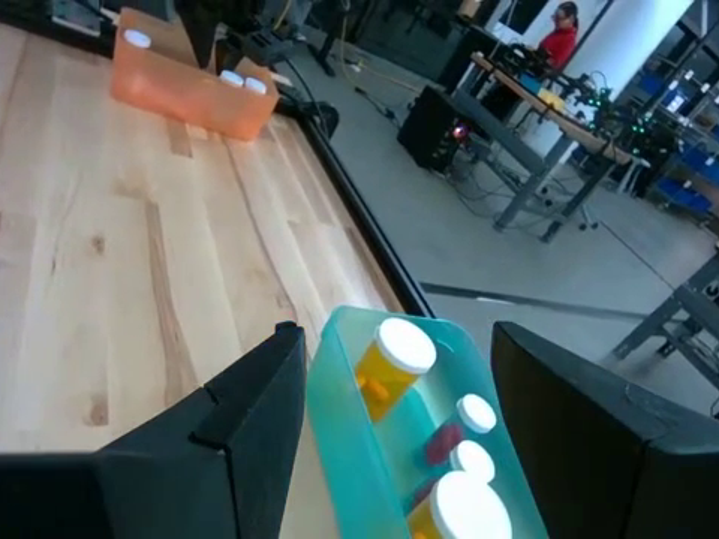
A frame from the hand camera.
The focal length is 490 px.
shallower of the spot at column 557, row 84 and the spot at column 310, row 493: spot at column 310, row 493
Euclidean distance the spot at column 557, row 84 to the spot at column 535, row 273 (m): 1.5
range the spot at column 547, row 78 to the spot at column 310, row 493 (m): 3.8
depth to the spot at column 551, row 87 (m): 3.5
